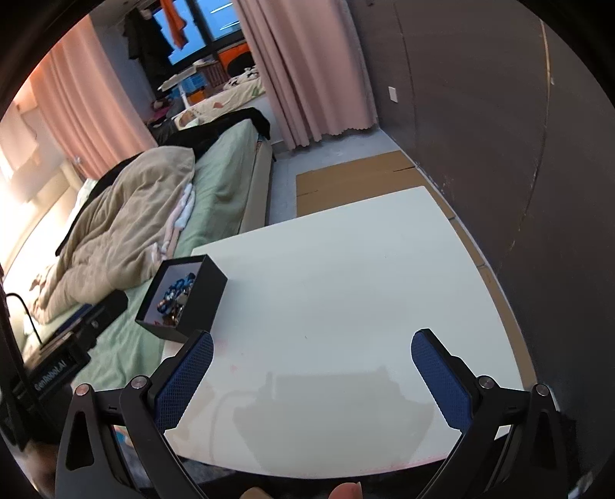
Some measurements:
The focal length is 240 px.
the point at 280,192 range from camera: 133.6 cm
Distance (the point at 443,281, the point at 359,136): 163.8 cm
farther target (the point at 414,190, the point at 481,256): the point at 481,256
